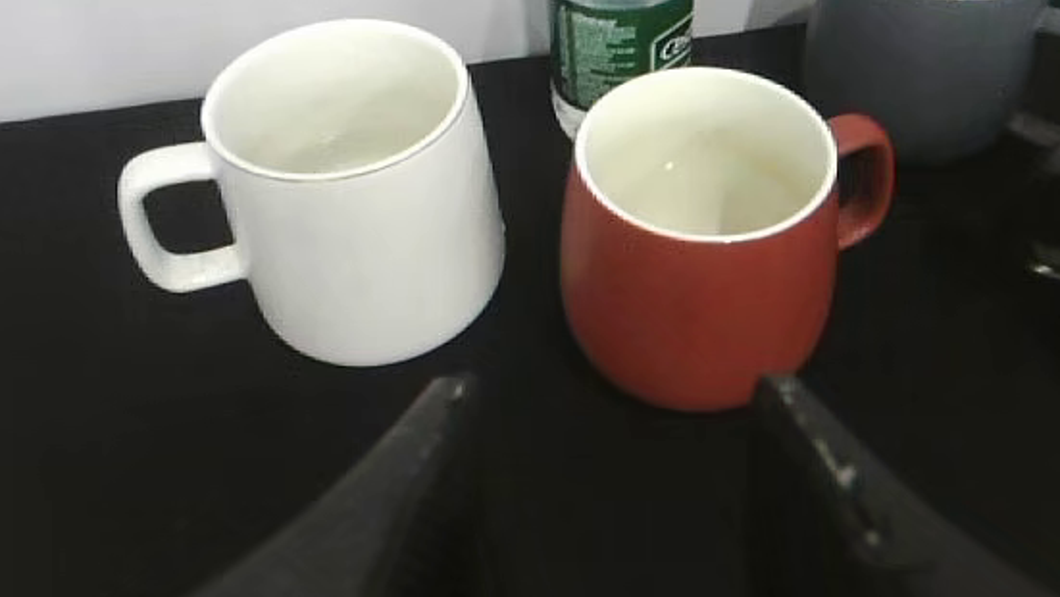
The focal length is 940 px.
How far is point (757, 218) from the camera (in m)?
0.309
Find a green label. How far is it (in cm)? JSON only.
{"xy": [603, 49], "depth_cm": 34.4}
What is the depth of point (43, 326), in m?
0.327
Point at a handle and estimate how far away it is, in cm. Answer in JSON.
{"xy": [166, 166], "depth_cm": 28.6}
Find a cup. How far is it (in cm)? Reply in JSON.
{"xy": [343, 151], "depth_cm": 32.4}
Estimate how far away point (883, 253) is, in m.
0.343
